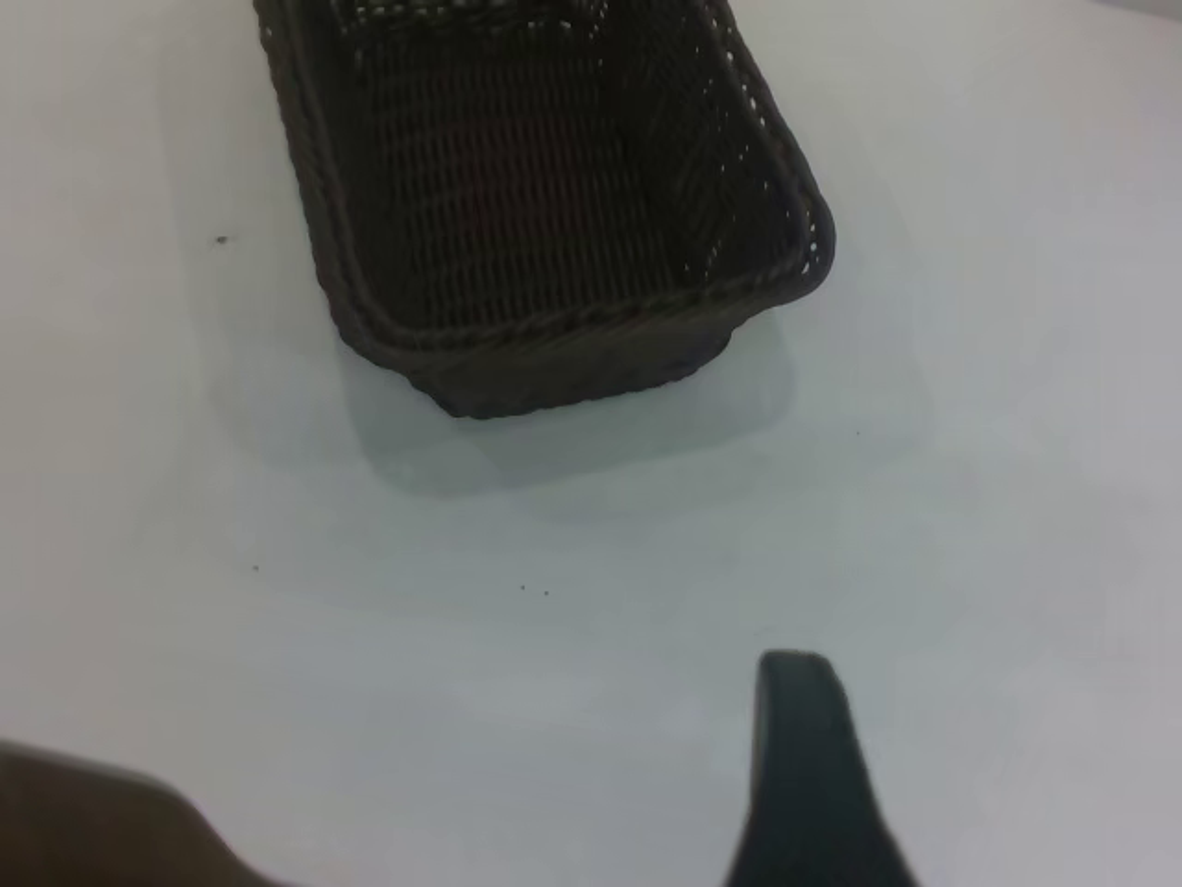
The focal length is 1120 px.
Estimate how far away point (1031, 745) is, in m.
0.45
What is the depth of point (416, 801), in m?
0.42
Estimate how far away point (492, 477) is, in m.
0.49
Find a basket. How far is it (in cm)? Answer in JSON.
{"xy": [556, 193], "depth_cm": 57.3}
